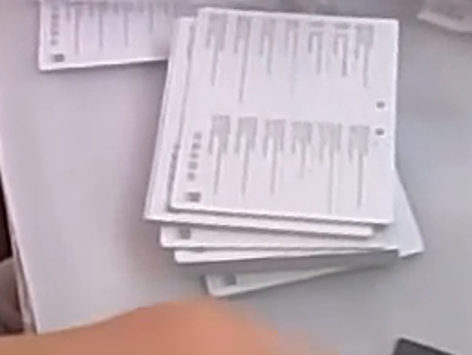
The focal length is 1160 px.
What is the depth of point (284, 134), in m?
0.48
